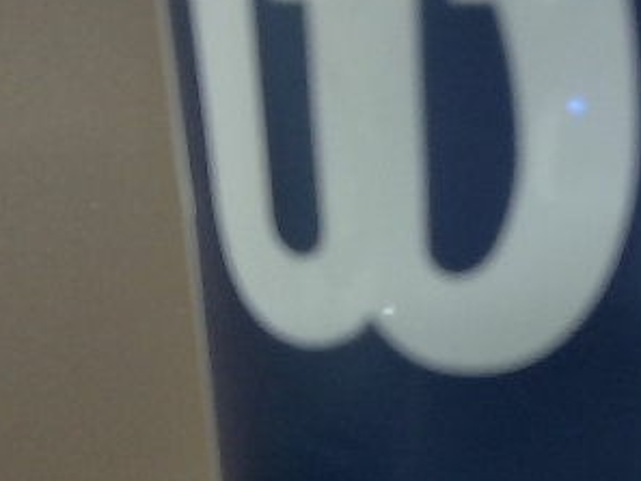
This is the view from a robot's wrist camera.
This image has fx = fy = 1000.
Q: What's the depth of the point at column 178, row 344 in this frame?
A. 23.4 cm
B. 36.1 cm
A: A. 23.4 cm
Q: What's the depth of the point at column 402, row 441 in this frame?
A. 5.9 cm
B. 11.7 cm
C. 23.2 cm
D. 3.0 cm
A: B. 11.7 cm
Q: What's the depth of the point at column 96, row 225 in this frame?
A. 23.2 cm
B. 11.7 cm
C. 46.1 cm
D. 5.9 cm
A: A. 23.2 cm
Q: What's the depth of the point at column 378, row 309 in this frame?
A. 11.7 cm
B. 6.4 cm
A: A. 11.7 cm
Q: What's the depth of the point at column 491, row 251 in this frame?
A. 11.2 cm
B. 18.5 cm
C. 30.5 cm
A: A. 11.2 cm
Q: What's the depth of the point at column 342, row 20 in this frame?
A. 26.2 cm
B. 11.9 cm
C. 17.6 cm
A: B. 11.9 cm
